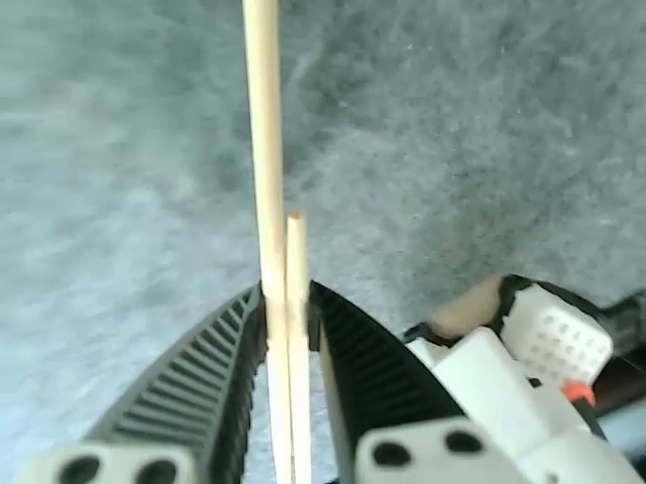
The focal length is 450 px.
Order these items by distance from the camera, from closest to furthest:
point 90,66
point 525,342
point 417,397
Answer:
1. point 417,397
2. point 90,66
3. point 525,342

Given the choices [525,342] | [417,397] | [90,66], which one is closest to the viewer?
[417,397]

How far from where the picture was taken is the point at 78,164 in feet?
0.433

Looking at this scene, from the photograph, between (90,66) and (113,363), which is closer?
(90,66)

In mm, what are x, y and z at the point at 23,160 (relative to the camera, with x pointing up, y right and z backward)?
(23, -84, -128)

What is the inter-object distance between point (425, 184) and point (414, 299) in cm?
5.3

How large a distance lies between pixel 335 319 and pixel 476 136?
82mm

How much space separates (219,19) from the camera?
0.384 feet

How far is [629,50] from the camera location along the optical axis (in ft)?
0.475

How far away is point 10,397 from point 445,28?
20.3cm

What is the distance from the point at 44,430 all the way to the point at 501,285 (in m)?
0.200

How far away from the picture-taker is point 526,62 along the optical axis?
14.0 centimetres

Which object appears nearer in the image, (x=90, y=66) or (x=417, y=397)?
(x=417, y=397)

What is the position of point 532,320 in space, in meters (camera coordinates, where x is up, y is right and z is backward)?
(-0.032, 0.089, -0.192)

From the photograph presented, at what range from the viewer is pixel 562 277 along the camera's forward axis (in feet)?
0.646

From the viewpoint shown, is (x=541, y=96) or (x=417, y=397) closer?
(x=417, y=397)

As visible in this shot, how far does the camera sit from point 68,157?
130mm

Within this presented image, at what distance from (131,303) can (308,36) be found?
0.107 metres

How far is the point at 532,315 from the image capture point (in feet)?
0.631

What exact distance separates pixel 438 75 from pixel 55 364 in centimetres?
16.9

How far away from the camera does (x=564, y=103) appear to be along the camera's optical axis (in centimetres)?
15.1

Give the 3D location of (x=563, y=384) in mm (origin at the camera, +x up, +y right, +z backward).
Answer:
(-65, 112, -212)

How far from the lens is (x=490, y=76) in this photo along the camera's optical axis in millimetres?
140
